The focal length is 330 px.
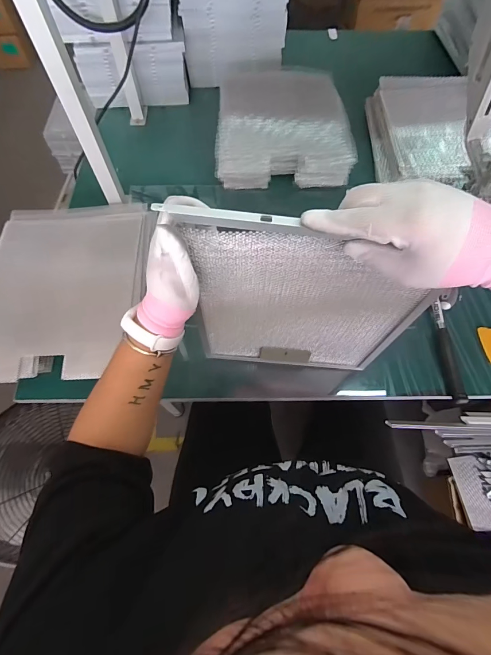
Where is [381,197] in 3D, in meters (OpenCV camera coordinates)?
(0.104, -0.099, 0.254)

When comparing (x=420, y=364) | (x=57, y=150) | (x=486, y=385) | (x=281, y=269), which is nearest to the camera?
(x=281, y=269)

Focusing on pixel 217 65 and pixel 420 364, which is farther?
pixel 420 364

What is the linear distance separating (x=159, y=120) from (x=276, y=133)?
1.252 ft

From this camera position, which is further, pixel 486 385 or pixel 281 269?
pixel 486 385

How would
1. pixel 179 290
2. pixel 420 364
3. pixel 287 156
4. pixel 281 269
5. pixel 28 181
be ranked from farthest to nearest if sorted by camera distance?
pixel 28 181 > pixel 420 364 > pixel 287 156 > pixel 281 269 > pixel 179 290

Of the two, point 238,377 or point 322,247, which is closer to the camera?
point 322,247

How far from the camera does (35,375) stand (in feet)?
1.815

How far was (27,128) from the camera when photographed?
67.14 inches

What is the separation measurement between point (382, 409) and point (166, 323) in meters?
0.577

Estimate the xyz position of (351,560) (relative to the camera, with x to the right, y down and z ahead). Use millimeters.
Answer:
(33, 73, 104)

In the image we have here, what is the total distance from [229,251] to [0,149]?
2049 millimetres

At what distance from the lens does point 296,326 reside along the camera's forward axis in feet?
1.560

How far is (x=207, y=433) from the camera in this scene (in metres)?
0.732

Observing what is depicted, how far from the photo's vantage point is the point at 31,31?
1.456 feet

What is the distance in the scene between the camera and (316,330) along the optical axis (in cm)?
48.0

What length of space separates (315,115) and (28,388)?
2.653ft

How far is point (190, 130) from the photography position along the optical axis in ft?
3.038

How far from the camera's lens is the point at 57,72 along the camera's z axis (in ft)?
1.591

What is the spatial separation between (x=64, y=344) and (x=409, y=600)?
59.6cm

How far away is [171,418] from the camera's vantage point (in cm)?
125.6

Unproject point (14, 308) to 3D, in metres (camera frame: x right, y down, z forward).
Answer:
(-0.401, -0.033, 0.576)

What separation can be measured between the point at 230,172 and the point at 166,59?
0.362 m
